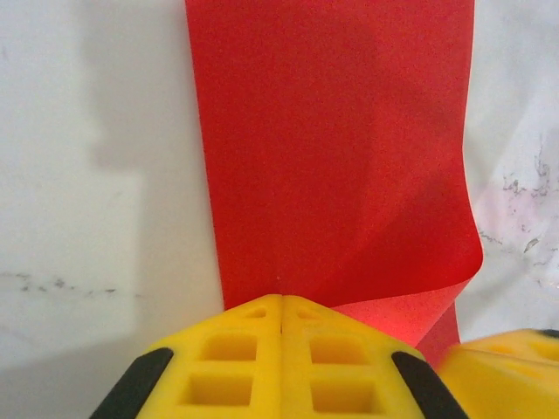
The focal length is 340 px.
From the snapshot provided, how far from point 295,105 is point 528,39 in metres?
0.115

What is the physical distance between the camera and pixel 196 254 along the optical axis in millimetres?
78

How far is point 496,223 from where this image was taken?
151mm

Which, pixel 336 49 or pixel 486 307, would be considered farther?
pixel 486 307

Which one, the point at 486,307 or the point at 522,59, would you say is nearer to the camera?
the point at 522,59

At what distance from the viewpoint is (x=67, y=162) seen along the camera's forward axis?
2.41 inches

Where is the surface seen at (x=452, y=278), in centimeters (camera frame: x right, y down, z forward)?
(7.0, 2.9, 13.8)

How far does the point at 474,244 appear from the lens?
14.2 centimetres

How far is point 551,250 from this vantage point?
19.1 cm

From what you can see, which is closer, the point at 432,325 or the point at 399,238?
the point at 399,238

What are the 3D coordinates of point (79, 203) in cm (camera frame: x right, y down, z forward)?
(-3.7, -0.1, 6.3)

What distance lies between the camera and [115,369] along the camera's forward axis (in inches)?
2.88

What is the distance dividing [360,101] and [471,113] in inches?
2.20

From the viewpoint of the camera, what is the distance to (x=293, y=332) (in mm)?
71

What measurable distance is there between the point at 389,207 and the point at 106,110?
84 mm

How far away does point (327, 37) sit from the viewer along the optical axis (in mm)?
85
